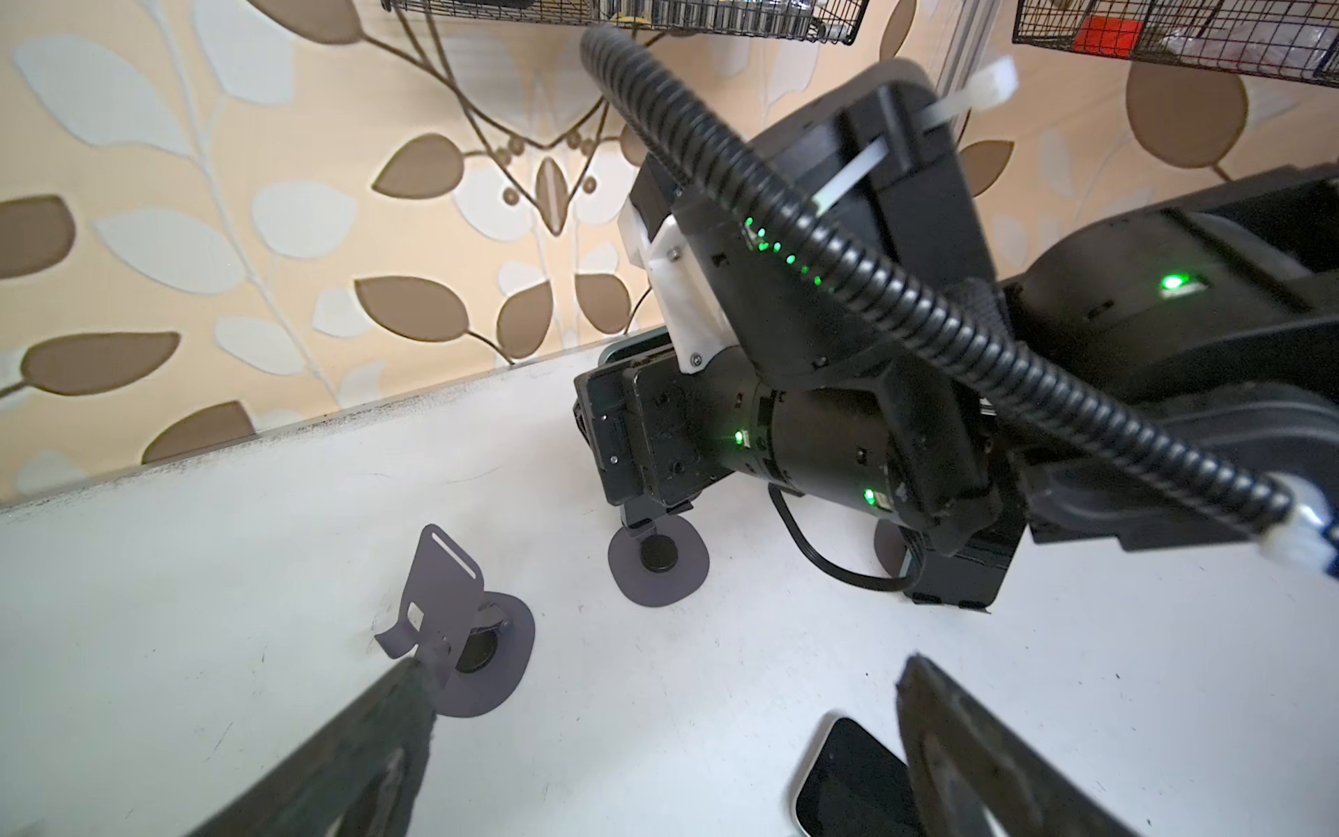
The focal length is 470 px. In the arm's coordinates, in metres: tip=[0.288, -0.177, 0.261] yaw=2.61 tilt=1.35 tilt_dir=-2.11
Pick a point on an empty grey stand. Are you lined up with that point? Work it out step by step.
Empty grey stand: pixel (448, 616)
Where the gripper would land, going straight down: below the image
Error right in the image ≈ -0.121 m
Error up in the image ≈ 0.107 m
Image right, in the arm's axes = (cos(yaw), sin(yaw)) = (cos(2.61), sin(2.61)) = (-0.862, 0.507)
Image up, in the arm's axes = (-sin(yaw), cos(yaw)) = (-0.507, -0.862)
Move = error right × image right + error up × image up = -0.121 × (-0.862, 0.507) + 0.107 × (-0.507, -0.862) = (0.050, -0.154) m
New position = tip + move = (0.288, -0.177) + (0.050, -0.154) = (0.338, -0.331) m
Distance to move = √(0.050² + (-0.154)²) = 0.162 m
Lined up (within 0.02 m)? 0.162 ≥ 0.02, so no
